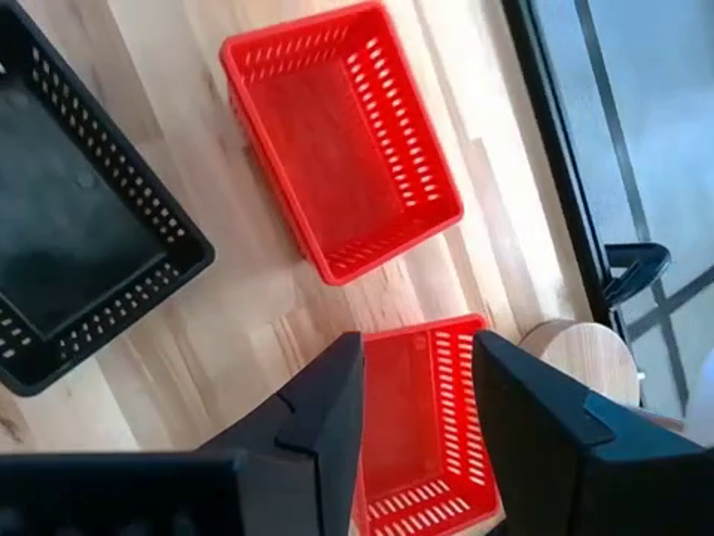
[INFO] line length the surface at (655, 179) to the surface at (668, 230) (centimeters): 21.1
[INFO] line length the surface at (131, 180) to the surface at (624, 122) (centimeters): 191.7
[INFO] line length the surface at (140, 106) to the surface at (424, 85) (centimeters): 21.9
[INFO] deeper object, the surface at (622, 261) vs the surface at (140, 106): surface at (622, 261)
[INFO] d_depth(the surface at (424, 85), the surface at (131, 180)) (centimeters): 12.6
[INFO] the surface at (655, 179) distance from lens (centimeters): 182.5
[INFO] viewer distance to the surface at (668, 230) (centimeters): 185.7
